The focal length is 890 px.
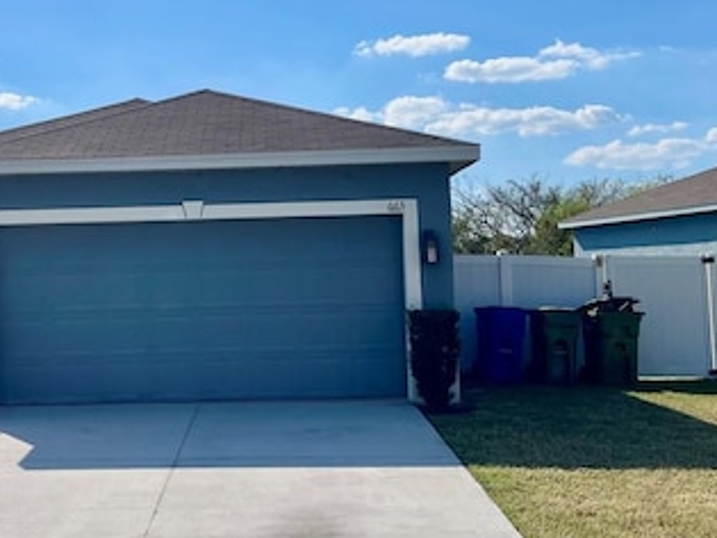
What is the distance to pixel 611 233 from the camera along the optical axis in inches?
956

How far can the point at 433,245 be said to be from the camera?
10531mm

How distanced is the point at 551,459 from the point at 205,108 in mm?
7180

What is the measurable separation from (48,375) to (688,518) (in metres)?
7.11

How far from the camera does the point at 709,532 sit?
5.99 meters

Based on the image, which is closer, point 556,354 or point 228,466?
point 228,466

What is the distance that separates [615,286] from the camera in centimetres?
1331

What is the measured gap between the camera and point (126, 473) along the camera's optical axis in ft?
24.2

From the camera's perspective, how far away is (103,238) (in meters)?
10.4

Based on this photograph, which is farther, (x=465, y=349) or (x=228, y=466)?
(x=465, y=349)

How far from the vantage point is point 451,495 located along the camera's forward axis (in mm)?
6812

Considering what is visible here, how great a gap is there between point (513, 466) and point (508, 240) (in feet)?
77.3

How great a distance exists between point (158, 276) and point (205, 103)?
3.54 metres

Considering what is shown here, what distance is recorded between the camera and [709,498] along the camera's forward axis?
6.82 m

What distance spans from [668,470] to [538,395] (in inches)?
155

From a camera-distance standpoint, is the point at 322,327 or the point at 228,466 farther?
the point at 322,327

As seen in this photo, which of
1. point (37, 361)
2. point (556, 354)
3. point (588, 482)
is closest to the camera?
point (588, 482)

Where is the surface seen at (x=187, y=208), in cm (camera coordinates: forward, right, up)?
(1036, -204, 72)

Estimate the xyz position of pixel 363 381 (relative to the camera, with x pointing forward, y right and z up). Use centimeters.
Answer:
(1078, 2, -133)

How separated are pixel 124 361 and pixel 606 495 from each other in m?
5.82

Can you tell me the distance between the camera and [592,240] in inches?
997

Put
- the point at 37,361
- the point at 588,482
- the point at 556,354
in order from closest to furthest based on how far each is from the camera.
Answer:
the point at 588,482 → the point at 37,361 → the point at 556,354

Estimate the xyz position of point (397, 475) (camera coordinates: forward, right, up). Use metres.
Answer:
(7.38, 0.28, -1.64)
